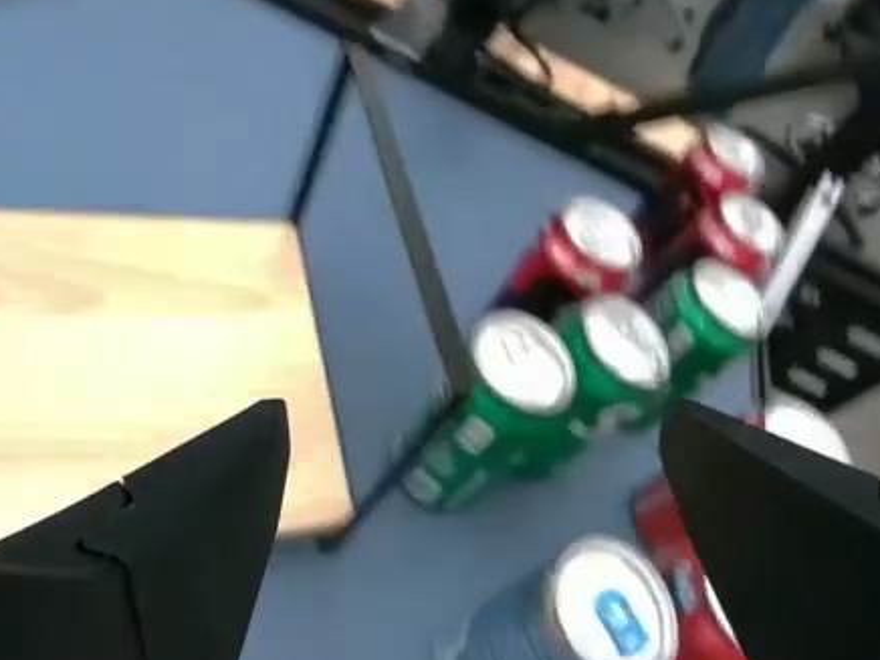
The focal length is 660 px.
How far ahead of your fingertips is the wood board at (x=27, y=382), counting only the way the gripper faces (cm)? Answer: 18.6 cm.
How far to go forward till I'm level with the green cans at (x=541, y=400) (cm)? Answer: 18.6 cm.
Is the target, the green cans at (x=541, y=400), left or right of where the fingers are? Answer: Right.
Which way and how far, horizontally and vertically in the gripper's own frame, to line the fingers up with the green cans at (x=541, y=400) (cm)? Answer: 5.0 cm to the right; 9.2 cm down.
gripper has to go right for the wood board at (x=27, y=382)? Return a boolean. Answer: False
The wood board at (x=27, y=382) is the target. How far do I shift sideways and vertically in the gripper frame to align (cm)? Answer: 19.8 cm to the left; 8.3 cm down.
